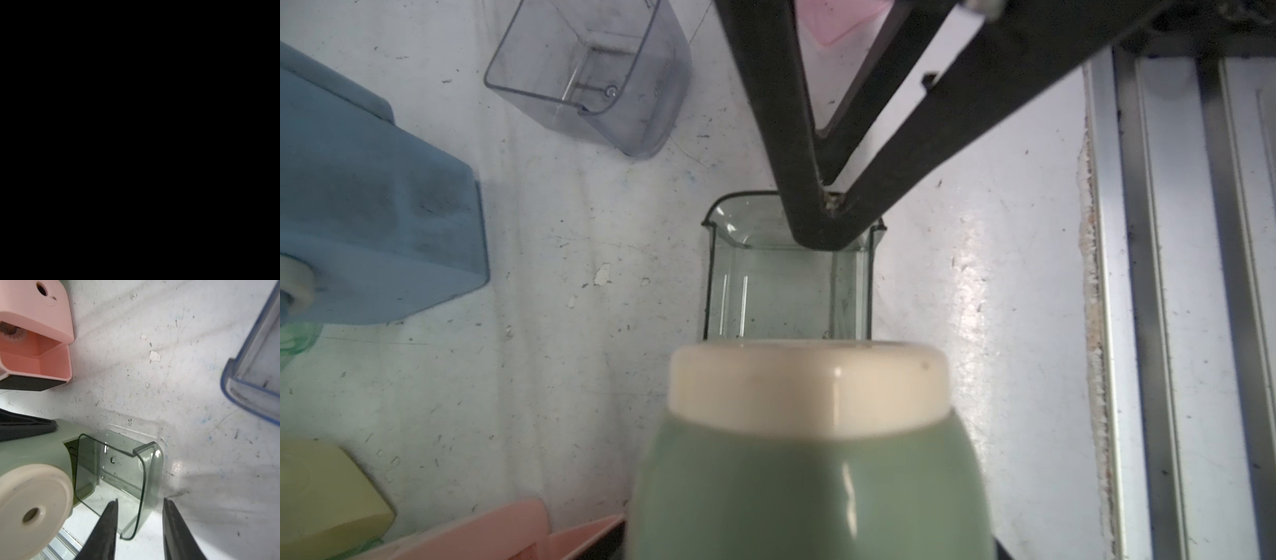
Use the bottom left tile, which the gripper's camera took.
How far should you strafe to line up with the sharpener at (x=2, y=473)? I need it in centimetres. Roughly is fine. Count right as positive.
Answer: -7
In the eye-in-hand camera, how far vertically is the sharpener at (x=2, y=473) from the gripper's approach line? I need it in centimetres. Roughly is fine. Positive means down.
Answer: -3
